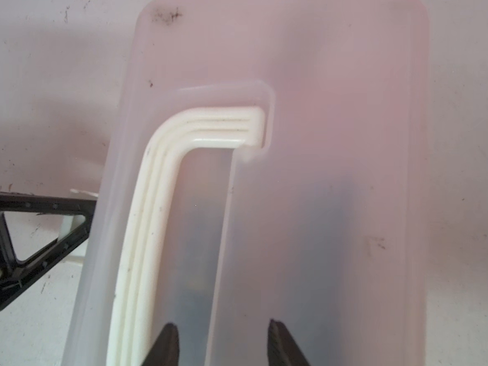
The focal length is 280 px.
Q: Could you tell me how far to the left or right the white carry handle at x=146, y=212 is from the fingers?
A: left by 3.0cm
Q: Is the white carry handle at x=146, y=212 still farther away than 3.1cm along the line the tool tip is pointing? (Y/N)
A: Y
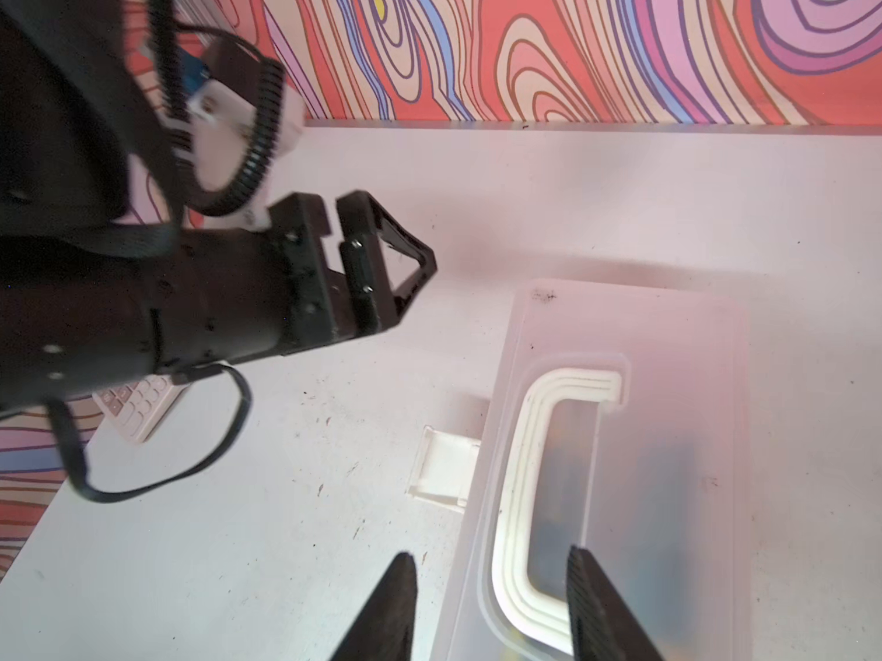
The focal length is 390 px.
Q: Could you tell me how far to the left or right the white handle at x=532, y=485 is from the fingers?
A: right by 2.8cm
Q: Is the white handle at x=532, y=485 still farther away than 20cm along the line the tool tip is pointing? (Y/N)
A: N
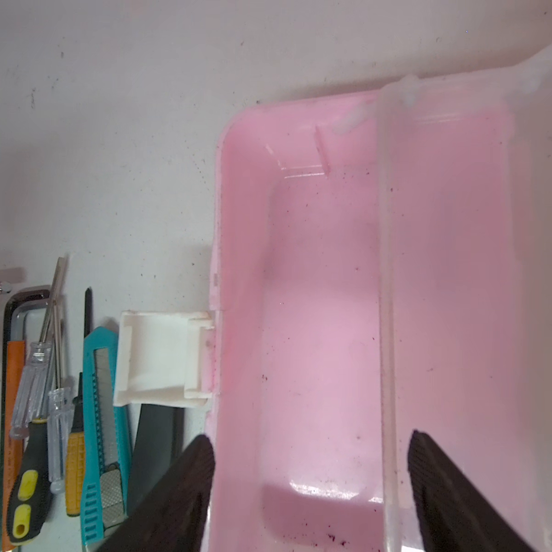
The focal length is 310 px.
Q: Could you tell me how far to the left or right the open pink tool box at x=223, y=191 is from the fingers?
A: left by 4.5cm
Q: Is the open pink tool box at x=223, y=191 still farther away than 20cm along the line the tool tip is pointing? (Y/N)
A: N
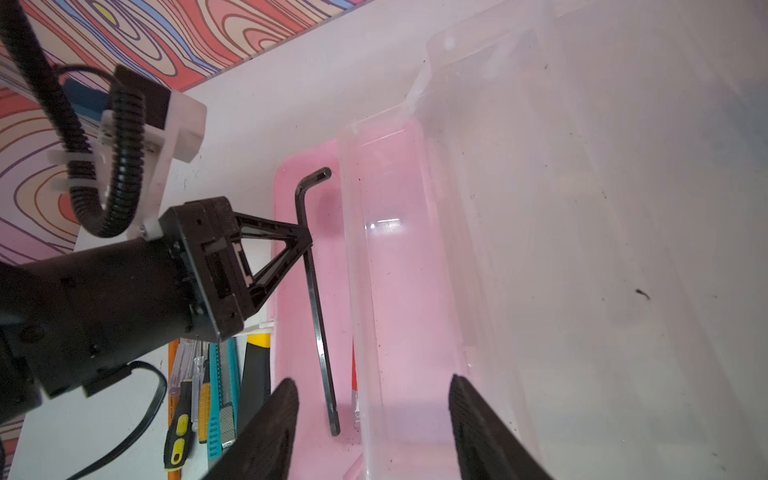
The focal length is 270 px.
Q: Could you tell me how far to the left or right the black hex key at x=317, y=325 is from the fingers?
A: left by 4.3cm
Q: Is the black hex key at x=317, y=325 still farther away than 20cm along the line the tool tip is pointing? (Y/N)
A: N
